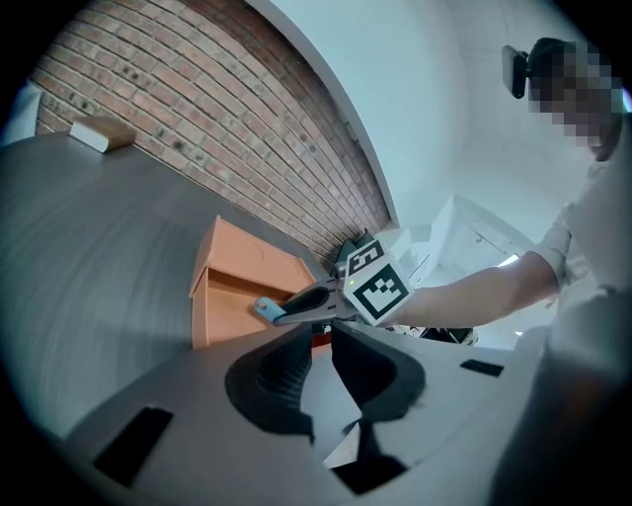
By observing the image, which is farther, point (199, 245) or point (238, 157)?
point (238, 157)

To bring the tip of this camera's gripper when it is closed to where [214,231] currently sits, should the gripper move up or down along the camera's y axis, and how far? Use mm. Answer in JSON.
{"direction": "up", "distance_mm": 82}

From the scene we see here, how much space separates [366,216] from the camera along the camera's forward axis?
112.5 centimetres

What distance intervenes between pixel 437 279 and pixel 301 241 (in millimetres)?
5796

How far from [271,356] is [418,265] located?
2778 mm

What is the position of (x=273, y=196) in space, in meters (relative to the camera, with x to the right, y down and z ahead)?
(-0.203, -0.257, 0.668)

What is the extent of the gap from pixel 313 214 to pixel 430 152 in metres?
1.075

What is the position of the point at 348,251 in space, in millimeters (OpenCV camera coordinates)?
(223, 8, 1018)

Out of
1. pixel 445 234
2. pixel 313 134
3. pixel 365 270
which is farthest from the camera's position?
pixel 445 234

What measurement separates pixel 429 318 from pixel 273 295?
28.3 cm

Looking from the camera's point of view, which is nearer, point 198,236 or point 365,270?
point 365,270

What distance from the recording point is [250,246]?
0.273 metres

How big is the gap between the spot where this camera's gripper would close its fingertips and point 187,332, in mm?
167

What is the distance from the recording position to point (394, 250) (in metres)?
1.337

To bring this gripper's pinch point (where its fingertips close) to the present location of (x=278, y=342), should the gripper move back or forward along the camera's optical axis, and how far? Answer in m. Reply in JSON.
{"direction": "back", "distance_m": 0.034}

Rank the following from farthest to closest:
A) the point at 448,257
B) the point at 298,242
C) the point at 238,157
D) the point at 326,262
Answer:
1. the point at 448,257
2. the point at 326,262
3. the point at 298,242
4. the point at 238,157

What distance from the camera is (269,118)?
455 millimetres

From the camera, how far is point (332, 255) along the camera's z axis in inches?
46.31

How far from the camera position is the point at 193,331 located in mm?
131

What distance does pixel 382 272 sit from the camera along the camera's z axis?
0.148m

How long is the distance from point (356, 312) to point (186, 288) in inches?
9.35

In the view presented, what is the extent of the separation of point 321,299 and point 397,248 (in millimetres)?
1368

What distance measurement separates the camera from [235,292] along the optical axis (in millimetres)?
234

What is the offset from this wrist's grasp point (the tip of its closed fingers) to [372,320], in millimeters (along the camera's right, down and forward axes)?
(58, 28, 47)

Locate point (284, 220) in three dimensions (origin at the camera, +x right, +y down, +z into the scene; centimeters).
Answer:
(-16.7, -15.9, 77.9)

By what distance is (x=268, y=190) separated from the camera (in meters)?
0.639

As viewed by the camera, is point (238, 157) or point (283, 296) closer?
point (283, 296)
